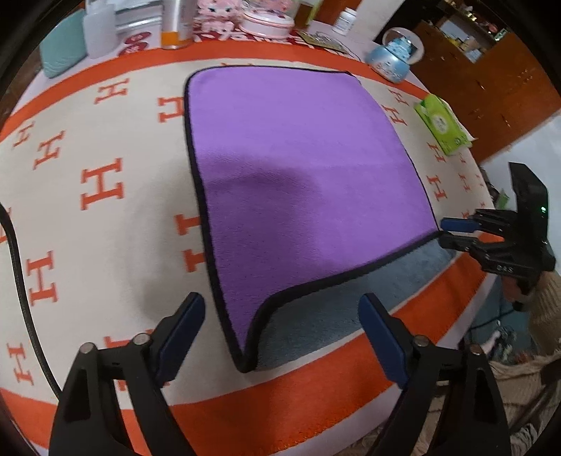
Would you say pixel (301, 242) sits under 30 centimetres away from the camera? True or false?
True
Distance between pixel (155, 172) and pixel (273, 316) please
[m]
I'd say 0.149 metres.
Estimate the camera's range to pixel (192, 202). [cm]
Its depth is about 16.0 centimetres.
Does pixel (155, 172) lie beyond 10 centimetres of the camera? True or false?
True
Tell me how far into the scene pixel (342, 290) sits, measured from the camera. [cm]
Roughly 16.0 centimetres.
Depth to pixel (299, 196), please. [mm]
Its depth is about 185 millimetres.
